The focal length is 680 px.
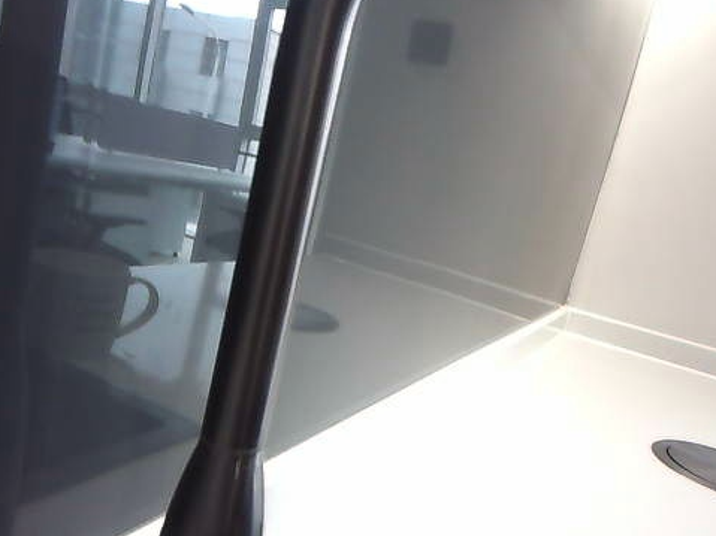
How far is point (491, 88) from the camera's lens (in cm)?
66.3

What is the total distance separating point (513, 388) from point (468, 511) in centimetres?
40.9

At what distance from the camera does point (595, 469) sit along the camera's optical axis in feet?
2.325

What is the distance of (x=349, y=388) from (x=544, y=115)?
0.460m

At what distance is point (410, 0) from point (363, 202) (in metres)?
0.144

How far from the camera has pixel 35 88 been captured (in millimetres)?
240

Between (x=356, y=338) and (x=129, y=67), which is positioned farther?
(x=356, y=338)

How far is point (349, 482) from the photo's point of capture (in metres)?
0.555

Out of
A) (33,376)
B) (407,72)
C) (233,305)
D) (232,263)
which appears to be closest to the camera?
(233,305)

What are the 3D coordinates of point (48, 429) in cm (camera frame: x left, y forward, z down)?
(13.0, 28.4, 6.8)

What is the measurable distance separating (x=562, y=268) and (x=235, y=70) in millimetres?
935

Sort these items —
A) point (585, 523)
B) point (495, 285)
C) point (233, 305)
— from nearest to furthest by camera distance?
point (233, 305) → point (585, 523) → point (495, 285)

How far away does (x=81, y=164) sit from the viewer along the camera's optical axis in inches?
10.43

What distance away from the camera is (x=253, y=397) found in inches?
9.64

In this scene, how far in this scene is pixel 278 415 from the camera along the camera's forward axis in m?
0.469

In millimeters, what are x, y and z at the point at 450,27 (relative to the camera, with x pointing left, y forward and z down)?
(-74, 556, -193)

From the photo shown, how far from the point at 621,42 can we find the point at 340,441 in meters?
0.845

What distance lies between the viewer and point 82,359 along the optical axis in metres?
0.291

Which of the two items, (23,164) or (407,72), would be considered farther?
(407,72)

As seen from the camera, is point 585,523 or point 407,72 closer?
point 407,72

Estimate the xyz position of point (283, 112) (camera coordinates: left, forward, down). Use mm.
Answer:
(25, 231, -52)

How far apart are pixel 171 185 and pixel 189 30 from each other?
0.218 ft

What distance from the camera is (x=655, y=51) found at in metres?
1.191
